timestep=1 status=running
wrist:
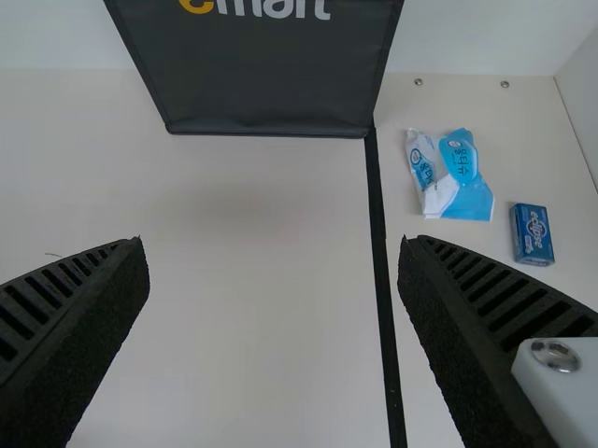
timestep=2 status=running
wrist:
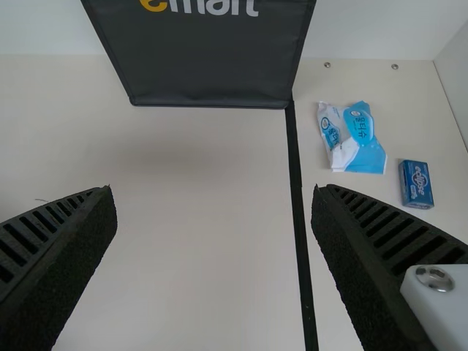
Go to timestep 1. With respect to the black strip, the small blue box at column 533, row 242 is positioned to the right in the frame.
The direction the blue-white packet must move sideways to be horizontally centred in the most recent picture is left.
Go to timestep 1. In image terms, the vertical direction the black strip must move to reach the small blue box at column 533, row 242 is up.
